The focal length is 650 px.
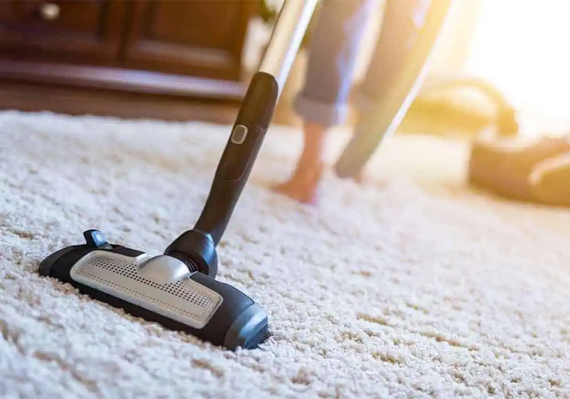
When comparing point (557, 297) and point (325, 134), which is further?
point (325, 134)

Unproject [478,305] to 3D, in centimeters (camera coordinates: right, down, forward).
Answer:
(25, 14, 84)

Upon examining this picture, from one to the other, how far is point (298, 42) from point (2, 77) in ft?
3.41

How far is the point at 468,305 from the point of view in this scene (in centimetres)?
84

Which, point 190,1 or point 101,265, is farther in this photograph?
point 190,1

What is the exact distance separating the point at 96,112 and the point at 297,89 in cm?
100

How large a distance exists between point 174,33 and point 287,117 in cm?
42

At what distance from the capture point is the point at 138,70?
71.5 inches

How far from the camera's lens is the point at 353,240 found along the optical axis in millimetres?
1005

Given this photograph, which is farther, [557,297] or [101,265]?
[557,297]

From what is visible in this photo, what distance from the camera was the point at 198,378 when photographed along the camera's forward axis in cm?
53

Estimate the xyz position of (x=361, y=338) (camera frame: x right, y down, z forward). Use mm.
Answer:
(80, 146, 679)

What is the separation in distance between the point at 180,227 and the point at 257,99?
10.9 inches

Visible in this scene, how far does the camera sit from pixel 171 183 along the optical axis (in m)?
1.11

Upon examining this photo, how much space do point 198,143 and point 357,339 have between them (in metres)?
0.84

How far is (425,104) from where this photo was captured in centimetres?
266

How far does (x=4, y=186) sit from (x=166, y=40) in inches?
41.7

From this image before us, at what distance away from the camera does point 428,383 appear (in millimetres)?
609

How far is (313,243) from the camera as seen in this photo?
3.15 feet

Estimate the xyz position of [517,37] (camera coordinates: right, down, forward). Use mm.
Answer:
(962, -672, 2674)

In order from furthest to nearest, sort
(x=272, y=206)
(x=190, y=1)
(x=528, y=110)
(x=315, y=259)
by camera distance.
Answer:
(x=528, y=110) > (x=190, y=1) > (x=272, y=206) > (x=315, y=259)

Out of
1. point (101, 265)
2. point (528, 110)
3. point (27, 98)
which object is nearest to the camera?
point (101, 265)

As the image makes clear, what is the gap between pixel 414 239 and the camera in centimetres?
108
